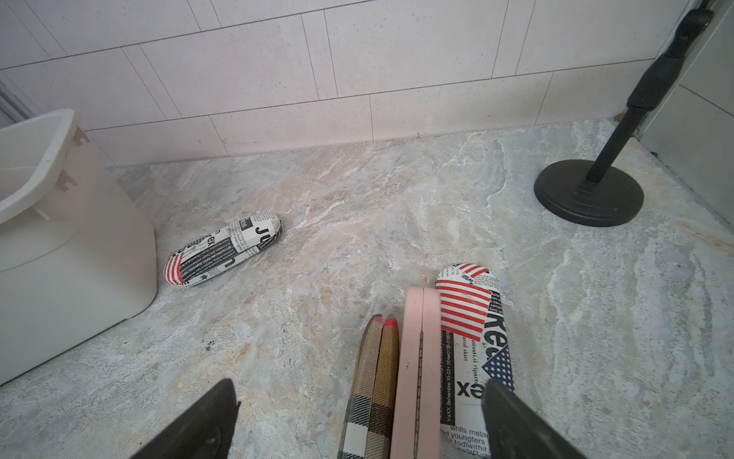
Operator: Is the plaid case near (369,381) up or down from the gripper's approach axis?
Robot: Down.
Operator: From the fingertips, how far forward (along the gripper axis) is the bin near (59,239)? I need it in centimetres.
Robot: 15 cm.
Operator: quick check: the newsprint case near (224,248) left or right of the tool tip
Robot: Left.
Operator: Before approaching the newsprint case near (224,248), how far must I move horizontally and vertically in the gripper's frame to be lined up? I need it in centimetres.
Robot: Left: 18 cm; down: 7 cm.
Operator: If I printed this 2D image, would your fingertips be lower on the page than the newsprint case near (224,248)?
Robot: Yes.
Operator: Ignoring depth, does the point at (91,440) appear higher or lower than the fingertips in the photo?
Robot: Lower.
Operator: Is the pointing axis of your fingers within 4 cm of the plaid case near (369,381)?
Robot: No.
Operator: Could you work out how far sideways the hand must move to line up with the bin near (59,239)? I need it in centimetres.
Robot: Left: 27 cm.
